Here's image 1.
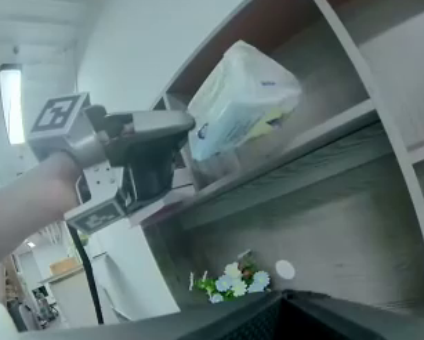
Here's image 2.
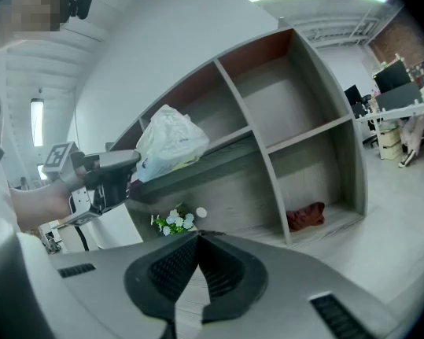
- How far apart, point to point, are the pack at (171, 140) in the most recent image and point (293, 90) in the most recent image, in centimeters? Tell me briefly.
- 42.9 cm or so.
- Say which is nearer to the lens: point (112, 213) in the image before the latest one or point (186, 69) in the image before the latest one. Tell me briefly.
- Point (112, 213) in the image before the latest one is nearer.
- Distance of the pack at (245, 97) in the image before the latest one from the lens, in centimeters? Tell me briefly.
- Looks like 20.6 cm.
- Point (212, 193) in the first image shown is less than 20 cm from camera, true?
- No
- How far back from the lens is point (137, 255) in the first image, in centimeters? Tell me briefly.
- Estimated at 114.9 cm.
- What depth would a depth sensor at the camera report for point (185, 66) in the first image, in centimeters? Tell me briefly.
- Close to 36.4 cm.
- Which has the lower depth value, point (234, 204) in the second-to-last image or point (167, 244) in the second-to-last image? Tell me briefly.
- The closer one is point (234, 204) in the second-to-last image.
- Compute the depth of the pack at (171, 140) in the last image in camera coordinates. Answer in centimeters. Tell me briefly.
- I'd say 16.2 cm.
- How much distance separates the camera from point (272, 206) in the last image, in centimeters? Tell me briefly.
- 40.6 cm from the camera.
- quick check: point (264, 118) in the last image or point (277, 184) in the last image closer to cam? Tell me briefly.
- I'd say point (277, 184) in the last image.
